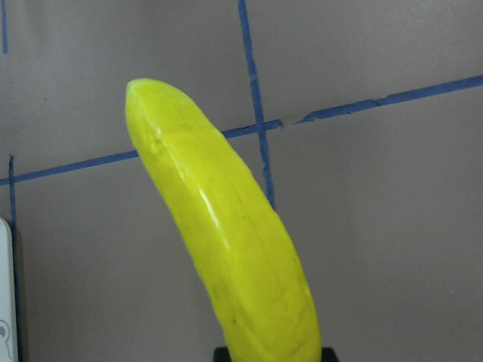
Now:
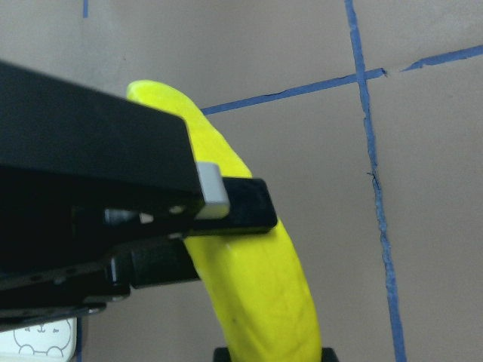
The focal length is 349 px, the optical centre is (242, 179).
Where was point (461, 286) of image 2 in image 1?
[343, 325]
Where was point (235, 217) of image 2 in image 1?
moved
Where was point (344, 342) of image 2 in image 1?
out of view
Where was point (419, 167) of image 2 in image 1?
[309, 216]
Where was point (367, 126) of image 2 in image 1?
[266, 176]
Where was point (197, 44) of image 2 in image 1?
[113, 88]
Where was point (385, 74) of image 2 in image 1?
[281, 126]
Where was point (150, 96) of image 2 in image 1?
moved
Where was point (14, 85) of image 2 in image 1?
moved
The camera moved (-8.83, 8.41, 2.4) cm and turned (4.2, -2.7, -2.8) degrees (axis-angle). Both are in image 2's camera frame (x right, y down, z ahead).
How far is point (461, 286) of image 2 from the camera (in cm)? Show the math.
Same point in image 1: (343, 325)
Lens distortion: small
With the camera's turn undone = (343, 325) rotated by (-4.2, 2.7, 2.8) degrees = (357, 364)
Parallax in x = 357 - 461 = -104 px
Pixels from centre = 357 - 242 = 115 px
Depth = (focal length * move right - pixels from centre * move ahead) / parallax = (349 * (-8.83) - 115 * 2.4) / (-104) = (-3081.67 - 276) / (-104) = -3357.67 / (-104) = 32.3 cm
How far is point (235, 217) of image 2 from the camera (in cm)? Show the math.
Same point in image 1: it moved, so can't triangulate
Depth: about 12.4 cm
